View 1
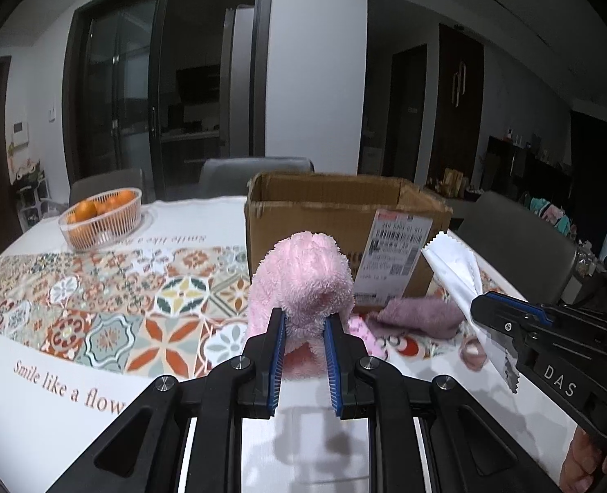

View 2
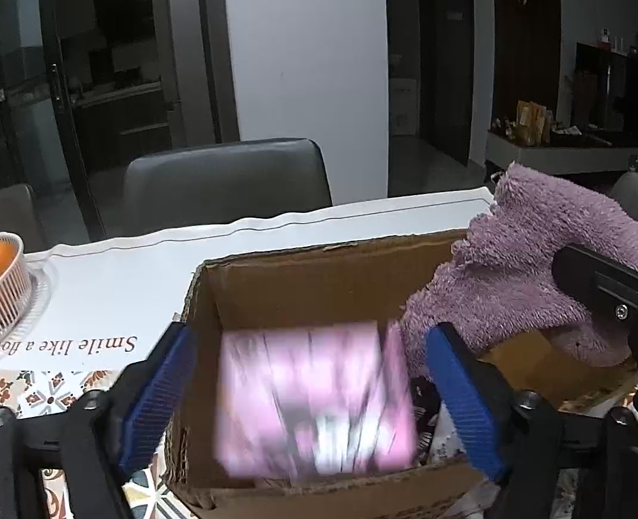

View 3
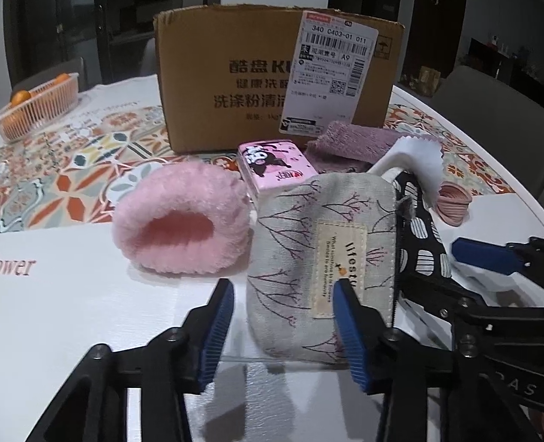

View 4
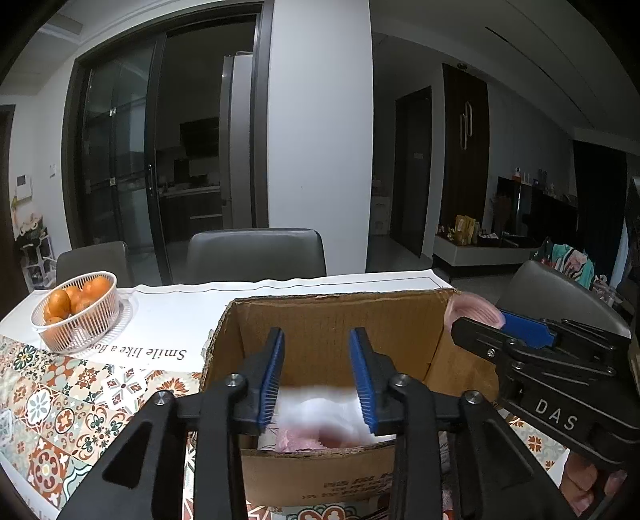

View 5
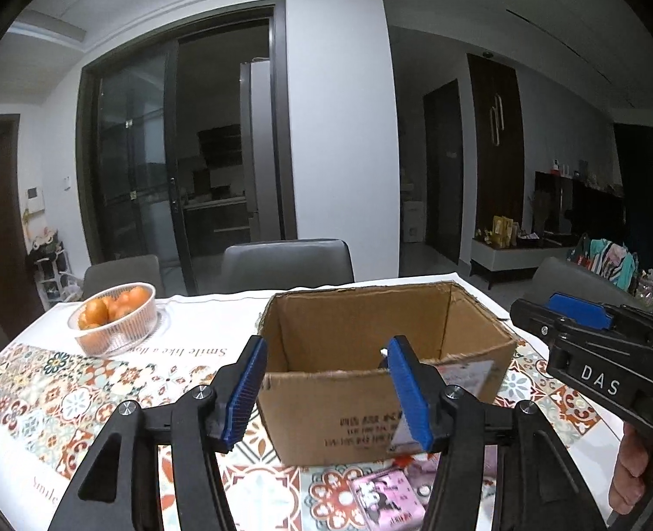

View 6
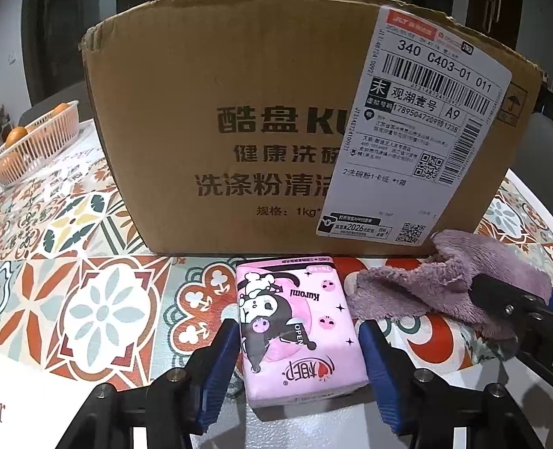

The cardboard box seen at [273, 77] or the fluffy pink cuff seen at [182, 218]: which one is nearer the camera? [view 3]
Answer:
fluffy pink cuff
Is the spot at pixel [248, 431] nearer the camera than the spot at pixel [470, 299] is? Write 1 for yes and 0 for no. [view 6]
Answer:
1
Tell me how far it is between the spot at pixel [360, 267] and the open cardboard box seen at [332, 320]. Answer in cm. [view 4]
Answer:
132.5
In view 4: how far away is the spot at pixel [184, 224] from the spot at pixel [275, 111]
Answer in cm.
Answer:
249.3
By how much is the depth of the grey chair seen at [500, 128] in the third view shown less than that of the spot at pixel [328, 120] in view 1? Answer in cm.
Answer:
102.5
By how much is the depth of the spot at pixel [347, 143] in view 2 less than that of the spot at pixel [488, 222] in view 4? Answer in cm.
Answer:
94.7
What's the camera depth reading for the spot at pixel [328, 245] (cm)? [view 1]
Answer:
12.9
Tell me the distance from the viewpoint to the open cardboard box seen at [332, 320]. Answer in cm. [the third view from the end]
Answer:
22.8
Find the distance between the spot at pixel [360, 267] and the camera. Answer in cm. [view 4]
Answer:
152.7
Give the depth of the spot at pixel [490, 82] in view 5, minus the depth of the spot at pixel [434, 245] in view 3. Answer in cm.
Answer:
165.7
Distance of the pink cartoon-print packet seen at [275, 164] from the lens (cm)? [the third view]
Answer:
20.2
